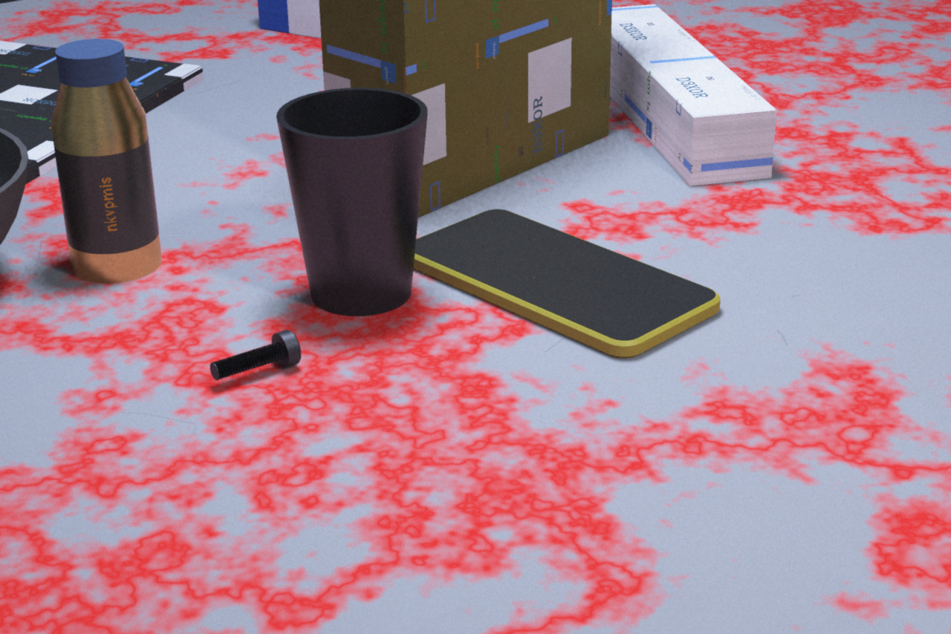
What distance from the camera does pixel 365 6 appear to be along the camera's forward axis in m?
0.769

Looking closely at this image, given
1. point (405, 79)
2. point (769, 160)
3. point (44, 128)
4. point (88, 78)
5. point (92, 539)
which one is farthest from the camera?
point (44, 128)

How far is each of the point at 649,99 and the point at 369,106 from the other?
22.5cm

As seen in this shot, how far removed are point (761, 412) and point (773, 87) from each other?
395mm

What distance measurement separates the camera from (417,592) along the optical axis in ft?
1.735

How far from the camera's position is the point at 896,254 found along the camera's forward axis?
0.760 meters

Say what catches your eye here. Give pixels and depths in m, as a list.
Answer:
- box [688, 101]: 0.839 m
- bolt [261, 356]: 0.657 m

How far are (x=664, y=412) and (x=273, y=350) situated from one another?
163mm

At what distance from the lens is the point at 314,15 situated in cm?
107.1

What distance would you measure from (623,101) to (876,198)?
7.05 inches

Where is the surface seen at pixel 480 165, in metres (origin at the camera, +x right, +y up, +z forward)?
(0.003, 0.079, 0.828)

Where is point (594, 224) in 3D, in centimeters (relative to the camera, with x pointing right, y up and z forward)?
(6.0, 4.6, 79.5)

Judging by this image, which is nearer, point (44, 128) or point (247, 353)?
point (247, 353)

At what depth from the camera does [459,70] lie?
794 millimetres

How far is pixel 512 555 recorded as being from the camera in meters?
0.547

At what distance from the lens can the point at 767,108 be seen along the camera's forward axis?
827mm

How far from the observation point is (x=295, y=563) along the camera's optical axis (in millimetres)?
544

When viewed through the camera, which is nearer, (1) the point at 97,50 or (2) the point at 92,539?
(2) the point at 92,539
